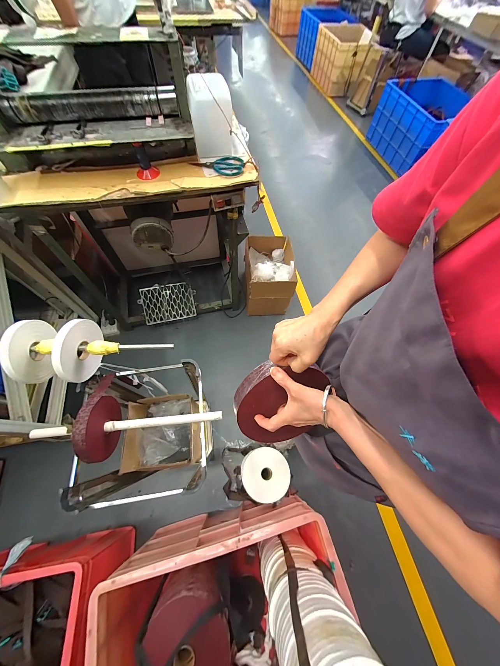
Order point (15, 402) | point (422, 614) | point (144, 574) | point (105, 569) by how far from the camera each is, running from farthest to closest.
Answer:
1. point (422, 614)
2. point (15, 402)
3. point (105, 569)
4. point (144, 574)

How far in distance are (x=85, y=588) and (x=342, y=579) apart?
2.190ft

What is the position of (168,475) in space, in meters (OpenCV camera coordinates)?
(-0.386, 0.675, 1.053)

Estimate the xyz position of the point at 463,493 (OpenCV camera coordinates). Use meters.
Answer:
(0.152, 0.114, 0.159)

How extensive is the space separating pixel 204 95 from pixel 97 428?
38.61 inches

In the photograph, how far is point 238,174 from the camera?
708 mm

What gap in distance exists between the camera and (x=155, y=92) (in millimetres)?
634

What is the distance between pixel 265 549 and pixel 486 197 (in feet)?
3.212

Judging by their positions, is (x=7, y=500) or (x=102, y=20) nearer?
(x=7, y=500)

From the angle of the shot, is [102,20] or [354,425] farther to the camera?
[102,20]

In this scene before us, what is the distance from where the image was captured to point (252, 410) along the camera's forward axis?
0.379 m

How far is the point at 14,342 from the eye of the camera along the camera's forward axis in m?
0.427

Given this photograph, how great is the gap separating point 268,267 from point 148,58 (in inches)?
66.63

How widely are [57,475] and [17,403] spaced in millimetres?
633

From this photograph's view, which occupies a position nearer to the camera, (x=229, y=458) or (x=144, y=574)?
(x=144, y=574)

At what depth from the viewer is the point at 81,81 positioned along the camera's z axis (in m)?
1.437

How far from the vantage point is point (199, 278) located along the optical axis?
154.3 centimetres

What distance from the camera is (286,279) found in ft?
4.252

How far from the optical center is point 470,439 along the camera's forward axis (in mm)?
141

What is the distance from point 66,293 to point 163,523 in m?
1.126

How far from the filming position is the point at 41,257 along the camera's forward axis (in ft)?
3.708

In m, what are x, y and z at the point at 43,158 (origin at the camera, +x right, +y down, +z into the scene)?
(-0.650, -0.550, 0.701)

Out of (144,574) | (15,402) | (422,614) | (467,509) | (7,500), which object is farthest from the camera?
(422,614)
